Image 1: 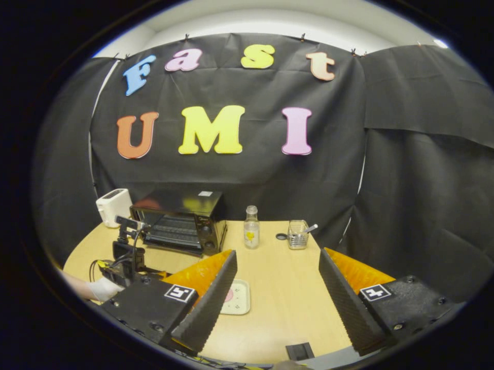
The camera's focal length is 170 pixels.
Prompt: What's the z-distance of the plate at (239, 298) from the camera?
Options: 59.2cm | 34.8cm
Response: 34.8cm

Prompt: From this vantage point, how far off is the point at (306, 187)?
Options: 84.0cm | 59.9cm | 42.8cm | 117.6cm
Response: 84.0cm

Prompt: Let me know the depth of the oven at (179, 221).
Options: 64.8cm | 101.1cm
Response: 64.8cm

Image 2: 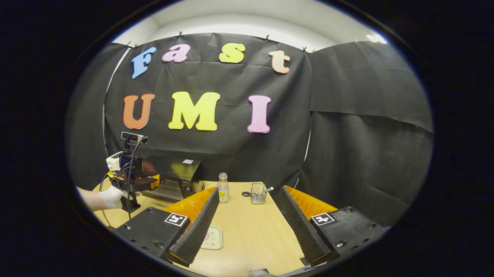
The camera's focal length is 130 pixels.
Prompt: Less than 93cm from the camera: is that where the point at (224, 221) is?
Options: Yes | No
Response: Yes

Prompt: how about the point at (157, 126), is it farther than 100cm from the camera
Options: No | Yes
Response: No

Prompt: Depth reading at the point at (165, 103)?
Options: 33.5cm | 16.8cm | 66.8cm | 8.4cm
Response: 66.8cm

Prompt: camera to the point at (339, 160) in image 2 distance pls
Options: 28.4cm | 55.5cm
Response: 55.5cm

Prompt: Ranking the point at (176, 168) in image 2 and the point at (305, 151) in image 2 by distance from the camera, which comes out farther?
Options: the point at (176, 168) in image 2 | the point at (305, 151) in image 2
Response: the point at (305, 151) in image 2

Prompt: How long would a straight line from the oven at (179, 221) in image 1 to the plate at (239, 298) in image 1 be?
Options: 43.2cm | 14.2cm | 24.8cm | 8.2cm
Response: 43.2cm

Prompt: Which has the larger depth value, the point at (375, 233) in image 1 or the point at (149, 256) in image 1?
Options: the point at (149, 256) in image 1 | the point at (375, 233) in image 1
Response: the point at (375, 233) in image 1

